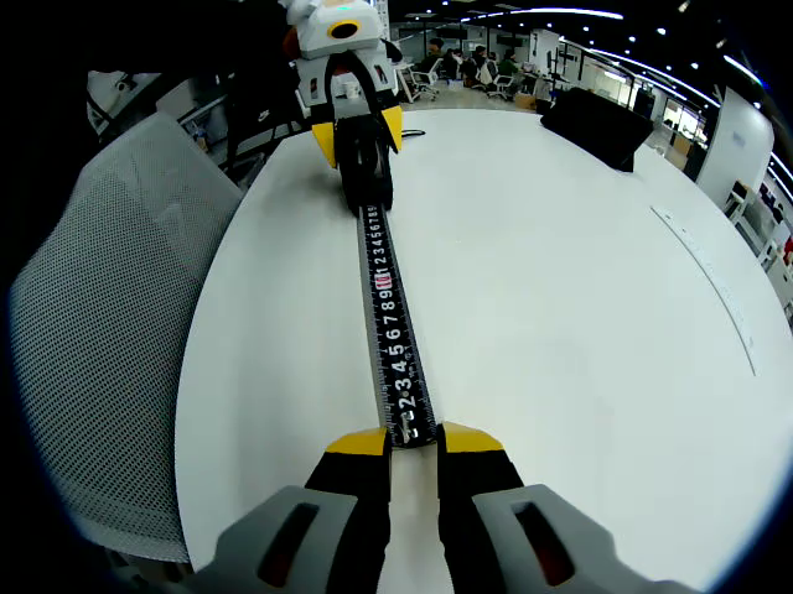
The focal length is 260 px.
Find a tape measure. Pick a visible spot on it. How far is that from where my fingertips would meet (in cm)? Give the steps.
Where the fingertips would meet: at (414, 423), depth ≈ 12.5 cm
Tape measure: at (400, 384), depth ≈ 13.0 cm
Ahead = object depth - fingertip depth = 13.0 - 12.5 = 0.5 cm
Right of the fingertips ≈ -0.7 cm
Down from the fingertips ≈ -2.0 cm
Total distance = √(ahead² + right² + down²) = √(0.5² + (-0.7)² + (-2.0)²) = 2.2 cm
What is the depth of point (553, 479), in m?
0.101
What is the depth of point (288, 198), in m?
0.275
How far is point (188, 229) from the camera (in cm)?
21.7
